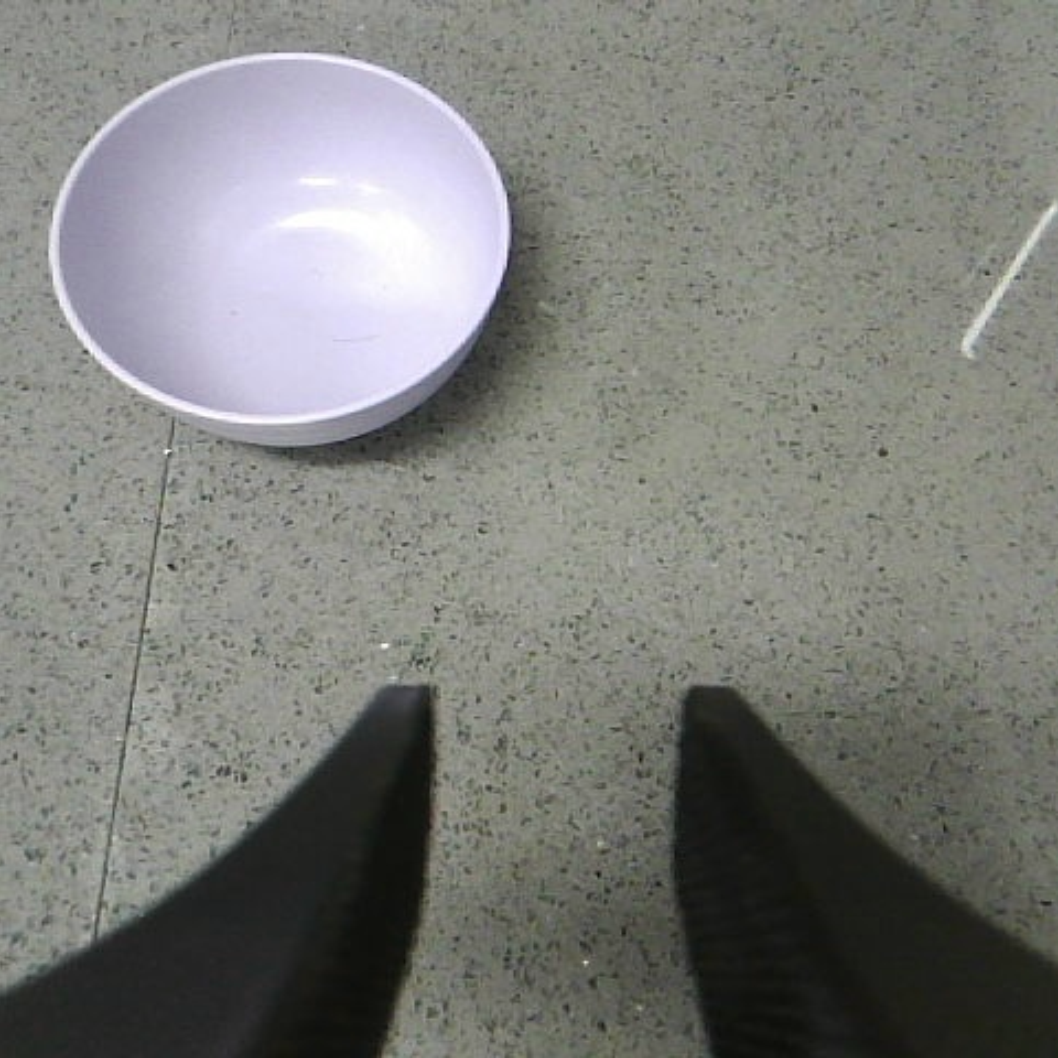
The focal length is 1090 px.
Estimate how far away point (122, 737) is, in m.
0.32
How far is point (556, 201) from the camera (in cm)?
40.4
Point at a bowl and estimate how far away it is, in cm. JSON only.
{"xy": [281, 236], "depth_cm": 37.5}
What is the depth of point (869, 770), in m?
0.33
